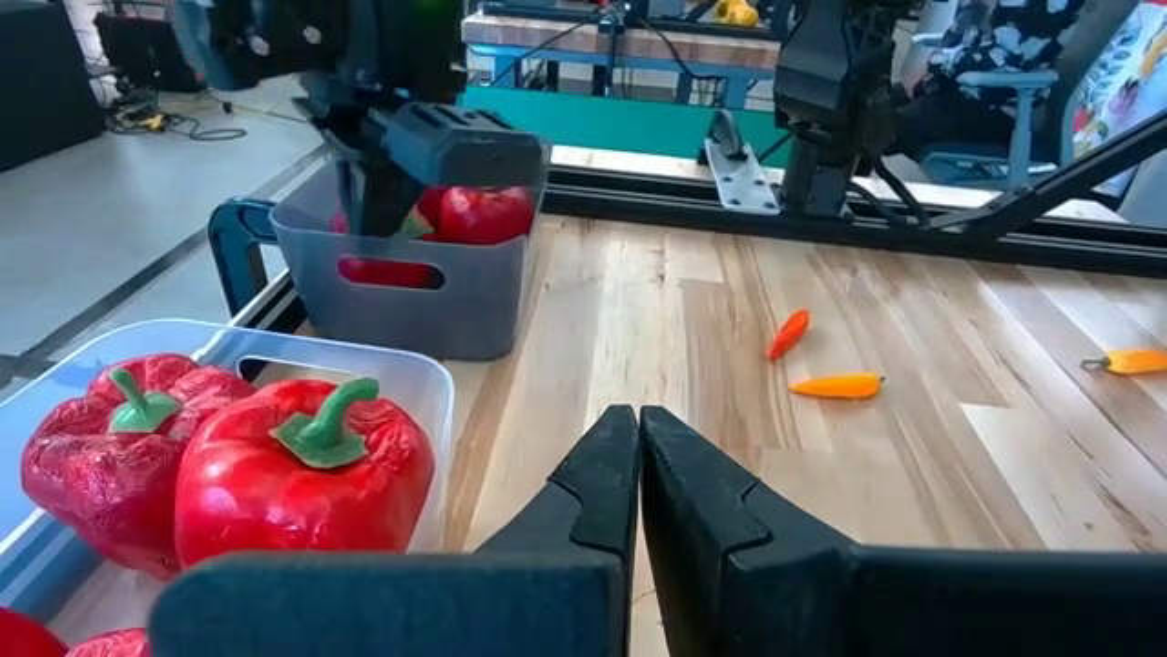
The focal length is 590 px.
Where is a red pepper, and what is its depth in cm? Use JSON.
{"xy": [106, 444], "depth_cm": 18.8}
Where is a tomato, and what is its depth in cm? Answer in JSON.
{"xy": [487, 216], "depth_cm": 37.9}
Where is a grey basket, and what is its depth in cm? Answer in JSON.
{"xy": [456, 320], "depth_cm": 32.3}
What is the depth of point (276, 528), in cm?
16.1
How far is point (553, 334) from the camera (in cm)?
38.1
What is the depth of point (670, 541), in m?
0.078
